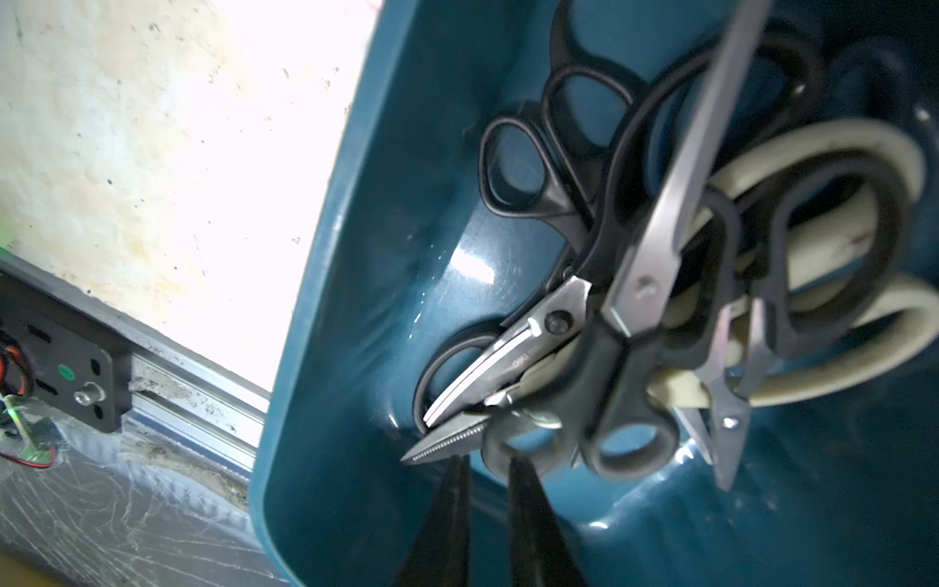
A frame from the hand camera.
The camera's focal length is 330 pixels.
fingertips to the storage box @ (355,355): left by 4 cm; up by 2 cm; forward by 3 cm
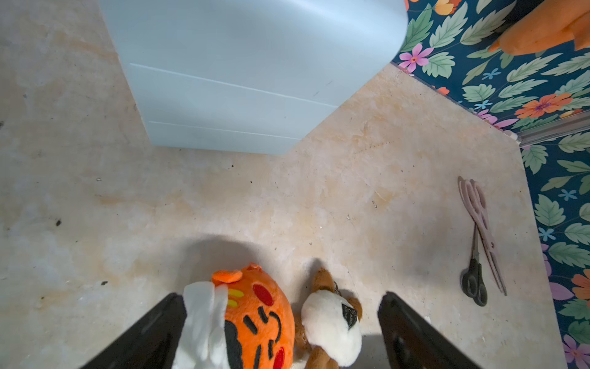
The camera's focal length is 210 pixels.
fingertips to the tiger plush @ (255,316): left by 2 cm; down by 6 cm; forward by 3 cm
